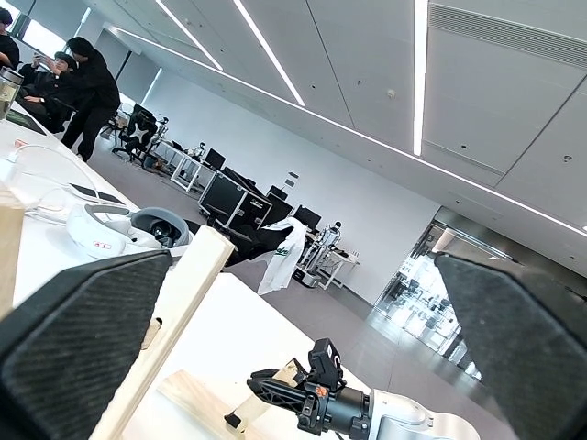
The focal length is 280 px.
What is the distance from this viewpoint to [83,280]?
0.182 ft

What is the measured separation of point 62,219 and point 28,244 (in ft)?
0.494

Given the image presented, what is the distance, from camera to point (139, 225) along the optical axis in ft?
2.444

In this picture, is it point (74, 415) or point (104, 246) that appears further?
point (104, 246)

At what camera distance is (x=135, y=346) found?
7.3cm

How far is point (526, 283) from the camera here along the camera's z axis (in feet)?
0.192

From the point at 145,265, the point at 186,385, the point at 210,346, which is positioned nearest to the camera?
the point at 145,265

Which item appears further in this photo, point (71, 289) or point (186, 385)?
point (186, 385)

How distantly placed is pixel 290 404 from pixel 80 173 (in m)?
1.076

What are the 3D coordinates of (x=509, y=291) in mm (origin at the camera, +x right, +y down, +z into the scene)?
(46, 11, 61)

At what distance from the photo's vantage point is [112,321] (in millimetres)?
63

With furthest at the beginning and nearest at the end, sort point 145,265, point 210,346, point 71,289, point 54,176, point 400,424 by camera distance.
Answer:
1. point 54,176
2. point 210,346
3. point 400,424
4. point 145,265
5. point 71,289

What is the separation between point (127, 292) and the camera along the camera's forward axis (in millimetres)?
68

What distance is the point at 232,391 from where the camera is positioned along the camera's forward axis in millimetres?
434

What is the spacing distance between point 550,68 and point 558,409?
8.856 feet

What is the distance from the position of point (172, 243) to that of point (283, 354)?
0.427 m

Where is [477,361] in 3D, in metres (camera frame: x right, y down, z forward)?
(0.046, 0.031, 0.072)

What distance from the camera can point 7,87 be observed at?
973 millimetres

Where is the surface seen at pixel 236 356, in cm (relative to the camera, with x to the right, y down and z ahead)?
(-12.0, 21.9, 52.4)

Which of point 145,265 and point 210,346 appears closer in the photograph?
point 145,265

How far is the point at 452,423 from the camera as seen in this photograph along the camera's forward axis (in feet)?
0.960

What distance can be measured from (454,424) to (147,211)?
773mm
